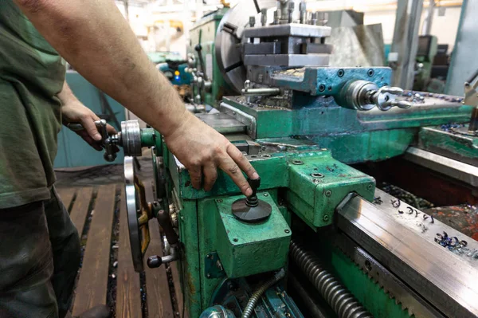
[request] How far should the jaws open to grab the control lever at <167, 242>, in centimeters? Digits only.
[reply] 3.3
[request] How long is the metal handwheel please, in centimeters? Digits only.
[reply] 25.9
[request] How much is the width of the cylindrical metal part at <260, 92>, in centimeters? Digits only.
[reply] 1.8
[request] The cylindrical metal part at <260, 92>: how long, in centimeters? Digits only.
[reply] 10.5
